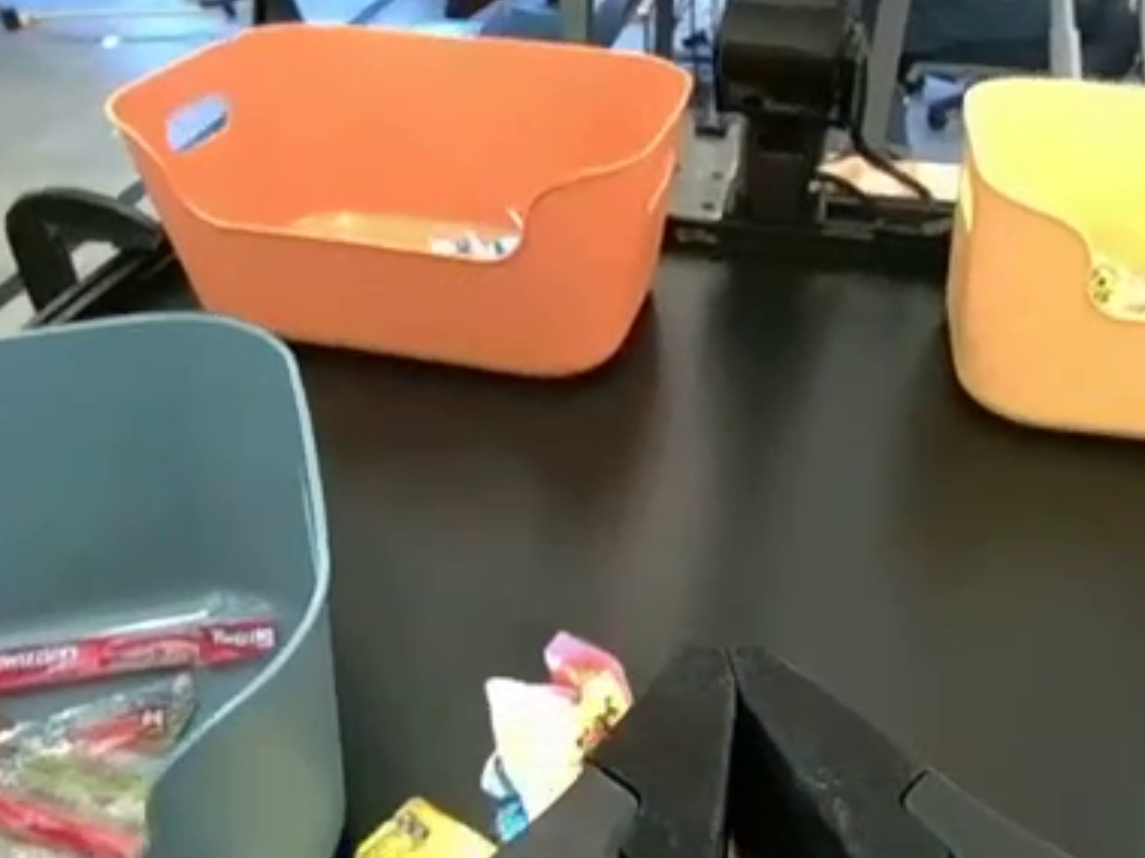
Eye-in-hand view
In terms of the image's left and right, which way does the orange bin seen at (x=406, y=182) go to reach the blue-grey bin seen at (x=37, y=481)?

left

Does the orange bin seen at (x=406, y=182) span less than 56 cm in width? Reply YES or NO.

YES

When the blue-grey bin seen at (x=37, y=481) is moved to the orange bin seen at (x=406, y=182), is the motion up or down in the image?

up

